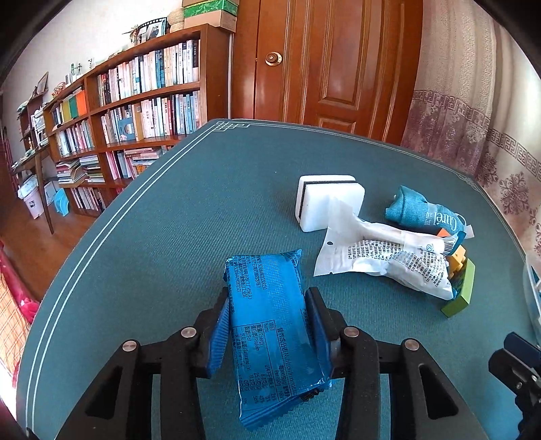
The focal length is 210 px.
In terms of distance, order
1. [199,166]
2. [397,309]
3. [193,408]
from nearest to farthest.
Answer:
[193,408]
[397,309]
[199,166]

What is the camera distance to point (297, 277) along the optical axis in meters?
0.114

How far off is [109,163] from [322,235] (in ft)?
4.617

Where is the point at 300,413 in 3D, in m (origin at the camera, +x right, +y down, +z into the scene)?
(0.017, 0.105, 0.091)

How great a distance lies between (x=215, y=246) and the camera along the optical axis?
0.179 meters

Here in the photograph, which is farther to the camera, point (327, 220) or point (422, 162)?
point (422, 162)

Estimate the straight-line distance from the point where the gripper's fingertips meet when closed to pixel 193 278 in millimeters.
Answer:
67

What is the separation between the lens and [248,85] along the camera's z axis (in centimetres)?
76.9

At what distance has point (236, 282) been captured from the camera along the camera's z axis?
11.0 centimetres

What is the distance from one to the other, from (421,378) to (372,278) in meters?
0.120

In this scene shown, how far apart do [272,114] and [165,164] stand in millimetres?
745

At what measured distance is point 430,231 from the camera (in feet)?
0.593

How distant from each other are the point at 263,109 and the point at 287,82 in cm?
17.7

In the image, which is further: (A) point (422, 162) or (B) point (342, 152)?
(A) point (422, 162)

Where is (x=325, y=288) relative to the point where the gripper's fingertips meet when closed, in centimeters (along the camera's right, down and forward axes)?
(4.2, 0.5, 2.5)

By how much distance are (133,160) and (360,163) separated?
117.4 centimetres

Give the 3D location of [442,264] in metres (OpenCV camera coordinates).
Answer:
(0.134, 0.021, 0.122)

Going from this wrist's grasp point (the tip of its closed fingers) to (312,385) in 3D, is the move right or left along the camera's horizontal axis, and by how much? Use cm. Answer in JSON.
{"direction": "right", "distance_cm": 1.9}

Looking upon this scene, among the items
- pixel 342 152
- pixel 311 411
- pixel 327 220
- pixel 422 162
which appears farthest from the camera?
pixel 422 162

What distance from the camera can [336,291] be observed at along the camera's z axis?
0.153 metres

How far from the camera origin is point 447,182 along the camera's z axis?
32.2 centimetres

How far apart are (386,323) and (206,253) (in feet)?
0.521

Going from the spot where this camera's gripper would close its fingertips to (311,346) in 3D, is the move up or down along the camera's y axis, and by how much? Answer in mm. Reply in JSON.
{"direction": "down", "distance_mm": 18}

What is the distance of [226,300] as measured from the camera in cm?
10.2

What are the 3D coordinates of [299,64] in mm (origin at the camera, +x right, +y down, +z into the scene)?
(119, -747, 662)

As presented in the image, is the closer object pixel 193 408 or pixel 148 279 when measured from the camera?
pixel 193 408

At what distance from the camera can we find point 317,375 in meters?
0.081
